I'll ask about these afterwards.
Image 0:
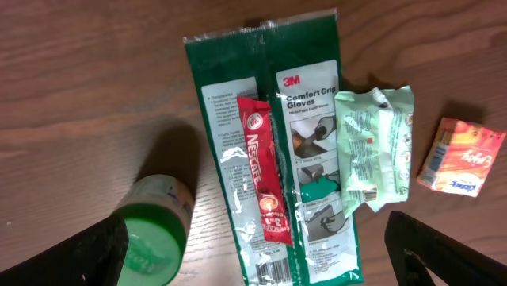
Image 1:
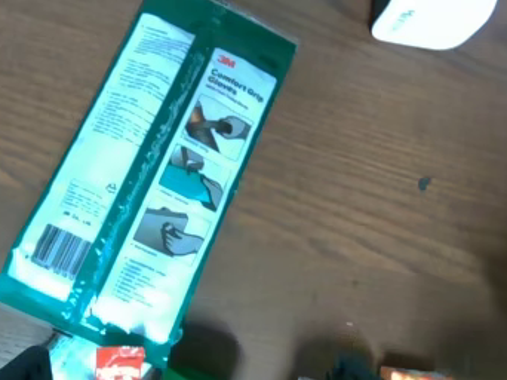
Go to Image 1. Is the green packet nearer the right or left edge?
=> left
